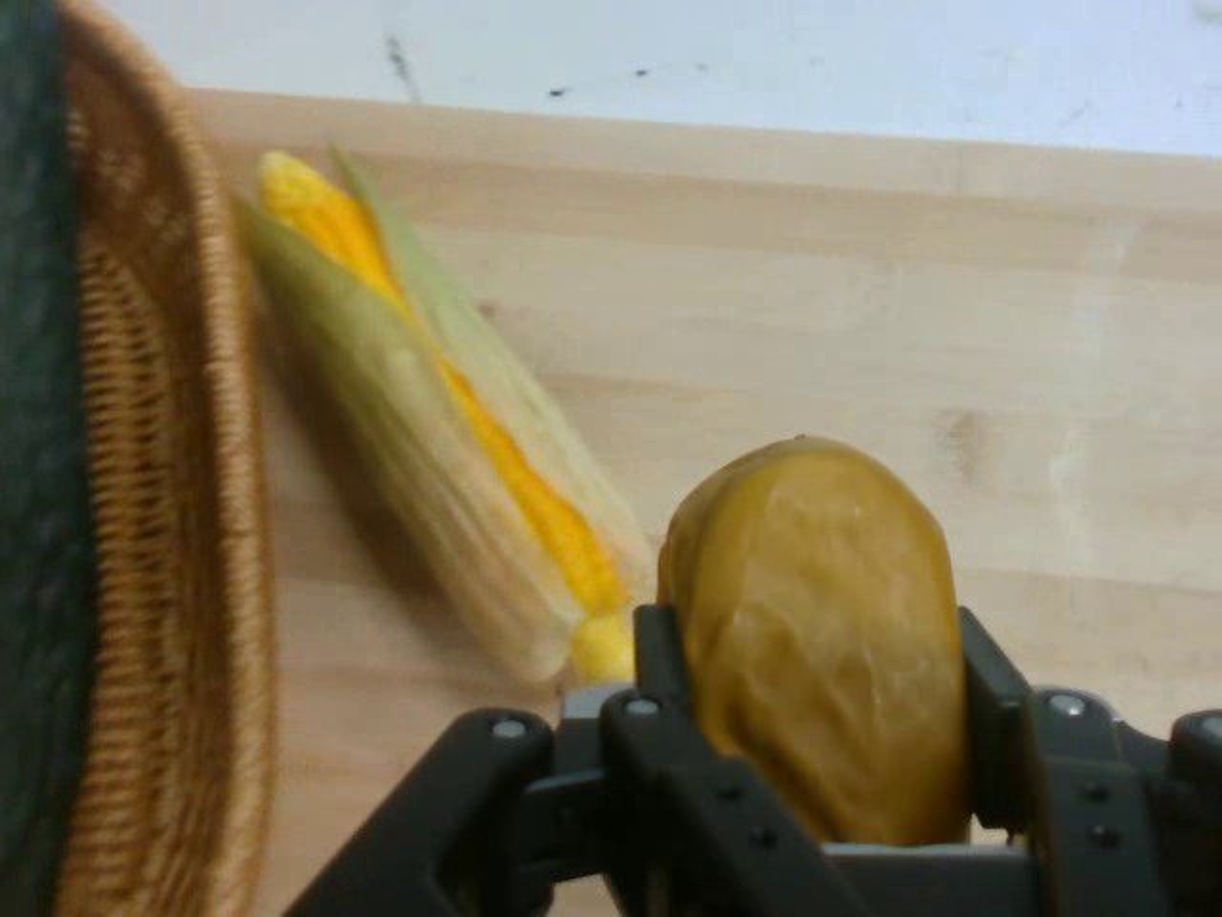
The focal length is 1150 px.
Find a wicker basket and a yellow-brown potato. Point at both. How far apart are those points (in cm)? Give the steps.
Wicker basket: at (165, 514), depth ≈ 35.0 cm
Yellow-brown potato: at (820, 629), depth ≈ 15.4 cm
Offset across the image ≈ 16.2 cm
Depth offset = 35.0 - 15.4 = 19.6 cm
Distance = √(offset across the image² + depth offset²) = √(16.2² + 19.6²) = 25.4 cm
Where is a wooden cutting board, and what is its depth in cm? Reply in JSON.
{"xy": [862, 287], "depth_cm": 36.6}
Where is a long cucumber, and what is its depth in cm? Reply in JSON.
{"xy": [35, 478], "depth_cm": 29.2}
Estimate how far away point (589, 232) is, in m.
0.377
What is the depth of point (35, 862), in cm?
28.8
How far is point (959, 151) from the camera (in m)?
0.379
